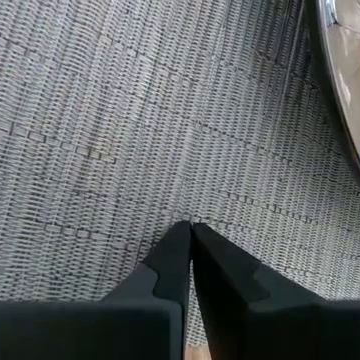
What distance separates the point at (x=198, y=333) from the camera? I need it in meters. 0.104 meters.
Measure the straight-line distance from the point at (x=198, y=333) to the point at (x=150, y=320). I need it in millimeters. 80 millimeters.
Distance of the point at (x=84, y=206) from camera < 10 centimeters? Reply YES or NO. YES.
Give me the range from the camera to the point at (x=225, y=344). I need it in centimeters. 7.0 centimeters.
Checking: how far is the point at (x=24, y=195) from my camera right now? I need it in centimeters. 8.0 centimeters.
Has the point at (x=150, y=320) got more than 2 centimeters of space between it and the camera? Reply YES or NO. YES.
